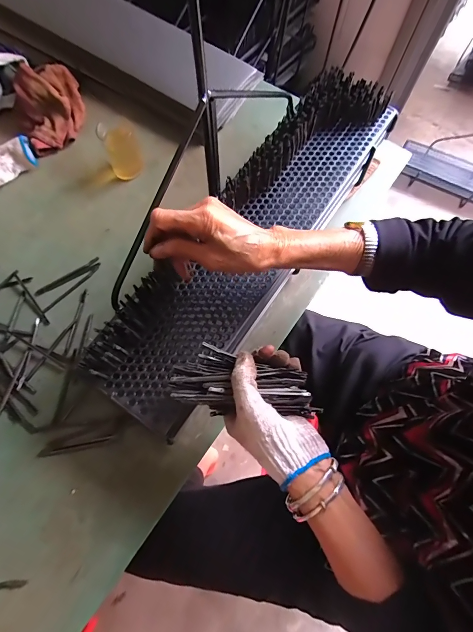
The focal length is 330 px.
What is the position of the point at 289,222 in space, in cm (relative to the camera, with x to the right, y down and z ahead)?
(7.5, -13.3, 46.6)

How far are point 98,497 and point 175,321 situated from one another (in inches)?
9.58

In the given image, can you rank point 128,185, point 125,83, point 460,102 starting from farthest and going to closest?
point 460,102
point 125,83
point 128,185

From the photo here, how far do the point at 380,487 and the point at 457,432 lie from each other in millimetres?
128

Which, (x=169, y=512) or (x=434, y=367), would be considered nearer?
(x=434, y=367)

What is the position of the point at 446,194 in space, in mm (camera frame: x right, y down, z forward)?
(844, -490, 1323)

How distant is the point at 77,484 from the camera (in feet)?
1.381

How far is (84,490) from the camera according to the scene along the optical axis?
1.374 ft

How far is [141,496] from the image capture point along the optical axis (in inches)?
16.35

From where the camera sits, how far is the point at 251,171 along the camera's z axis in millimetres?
439

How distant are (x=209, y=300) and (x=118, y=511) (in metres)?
0.288

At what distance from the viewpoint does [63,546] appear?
0.398 meters

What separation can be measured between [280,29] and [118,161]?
774 mm

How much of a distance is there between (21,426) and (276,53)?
3.994ft

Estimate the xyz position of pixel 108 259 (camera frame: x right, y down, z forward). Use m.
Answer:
(-0.210, -0.092, 0.538)

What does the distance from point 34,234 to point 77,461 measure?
0.365 metres

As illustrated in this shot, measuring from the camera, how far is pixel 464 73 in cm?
168.7

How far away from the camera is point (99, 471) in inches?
16.74

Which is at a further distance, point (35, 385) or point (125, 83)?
point (125, 83)

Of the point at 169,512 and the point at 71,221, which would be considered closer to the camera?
the point at 169,512

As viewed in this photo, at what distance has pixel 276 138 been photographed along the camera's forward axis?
1.544ft

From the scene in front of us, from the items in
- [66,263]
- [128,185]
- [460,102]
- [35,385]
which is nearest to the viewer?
[35,385]

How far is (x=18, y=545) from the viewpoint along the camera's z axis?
400 millimetres
